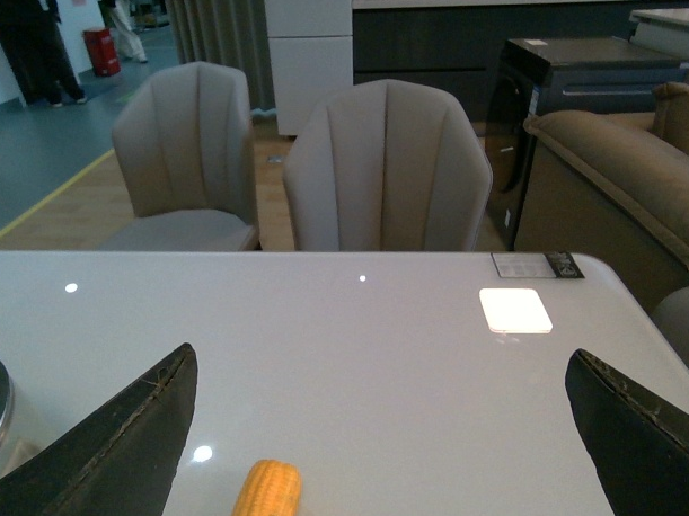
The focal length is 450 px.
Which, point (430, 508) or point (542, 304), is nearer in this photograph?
point (430, 508)

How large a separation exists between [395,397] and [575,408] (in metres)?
0.46

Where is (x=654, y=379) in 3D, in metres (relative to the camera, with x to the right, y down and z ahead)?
(0.389, 0.152, 0.557)

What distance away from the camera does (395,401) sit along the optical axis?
53.2 cm

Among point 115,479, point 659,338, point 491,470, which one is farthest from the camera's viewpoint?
point 659,338

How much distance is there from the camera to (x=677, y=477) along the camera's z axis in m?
0.07

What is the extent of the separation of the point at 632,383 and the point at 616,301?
0.71 metres

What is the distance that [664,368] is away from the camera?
57.0 cm

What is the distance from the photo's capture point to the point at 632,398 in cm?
8.1

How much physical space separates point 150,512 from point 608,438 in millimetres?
87

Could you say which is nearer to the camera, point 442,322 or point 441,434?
point 441,434

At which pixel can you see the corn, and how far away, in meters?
(266,497), 0.361 meters

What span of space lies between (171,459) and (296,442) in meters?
0.42

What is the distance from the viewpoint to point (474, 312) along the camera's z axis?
675 mm

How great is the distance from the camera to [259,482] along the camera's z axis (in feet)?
1.23

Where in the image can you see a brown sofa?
(615, 178)

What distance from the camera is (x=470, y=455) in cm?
46.9

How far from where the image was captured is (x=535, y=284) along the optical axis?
73.3 cm

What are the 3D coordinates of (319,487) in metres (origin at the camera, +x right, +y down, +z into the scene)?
(-0.024, 0.222, 0.429)
